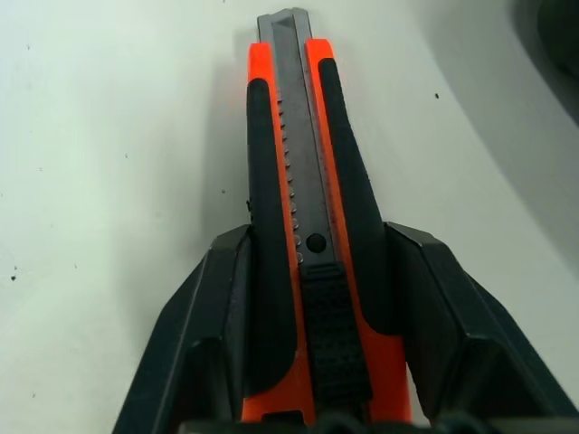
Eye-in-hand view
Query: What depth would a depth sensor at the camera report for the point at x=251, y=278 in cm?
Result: 8.4 centimeters.
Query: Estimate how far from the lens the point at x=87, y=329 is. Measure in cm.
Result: 9.5 centimeters.
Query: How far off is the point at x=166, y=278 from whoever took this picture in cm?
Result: 10.0 centimeters.
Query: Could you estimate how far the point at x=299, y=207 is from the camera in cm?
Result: 9.6 centimeters.
